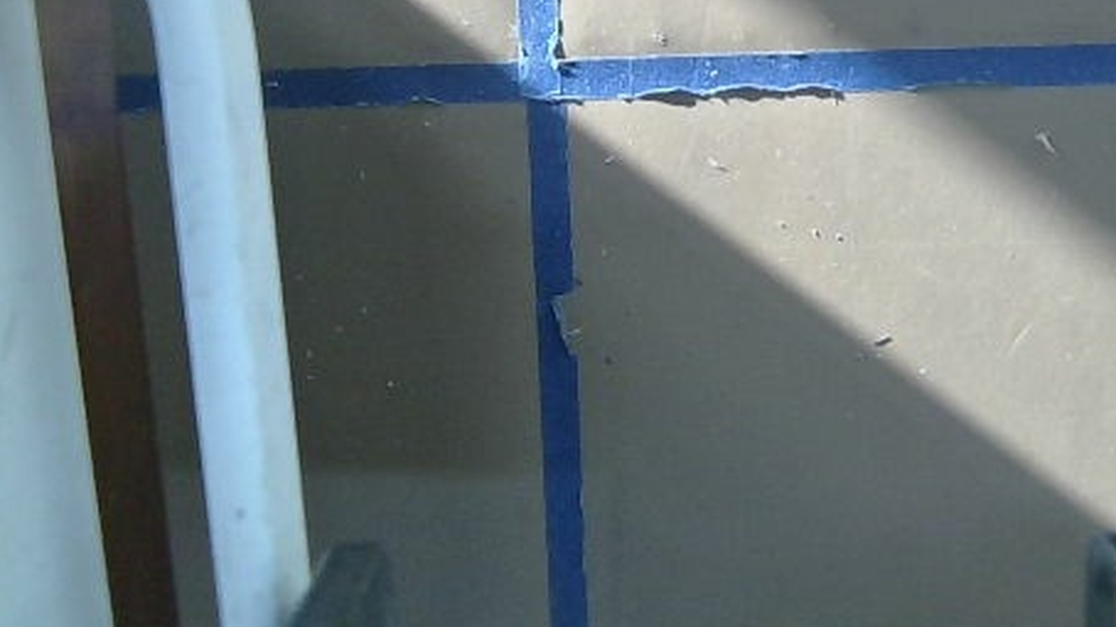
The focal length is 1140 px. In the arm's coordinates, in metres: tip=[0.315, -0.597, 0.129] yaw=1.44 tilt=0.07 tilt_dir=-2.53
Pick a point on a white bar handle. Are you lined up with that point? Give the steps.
White bar handle: pixel (207, 60)
Spot straight below the gripper: (723, 351)
Error right in the image ≈ -0.072 m
Error up in the image ≈ 0.071 m
Image right, in the arm's axes = (cos(yaw), sin(yaw)) = (cos(1.44), sin(1.44)) = (0.130, 0.991)
Image up, in the arm's axes = (-sin(yaw), cos(yaw)) = (-0.991, 0.130)
Move = error right * image right + error up * image up = -0.072 * (0.130, 0.991) + 0.071 * (-0.991, 0.130) = (-0.080, -0.062) m
New position = tip + move = (0.315, -0.597) + (-0.080, -0.062) = (0.235, -0.659) m
Length of the move = sqrt((-0.080)^2 + (-0.062)^2) = 0.101 m
Lined up (within 0.02 m)? 0.101 >= 0.02, so no
